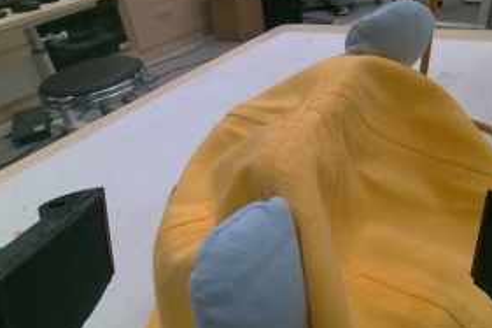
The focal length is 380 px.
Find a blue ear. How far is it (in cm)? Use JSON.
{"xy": [254, 304], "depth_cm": 8.1}
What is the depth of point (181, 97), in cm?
46.3
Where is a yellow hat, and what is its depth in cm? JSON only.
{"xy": [356, 228], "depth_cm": 13.3}
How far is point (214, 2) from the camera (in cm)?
296.6
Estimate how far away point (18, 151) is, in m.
1.908
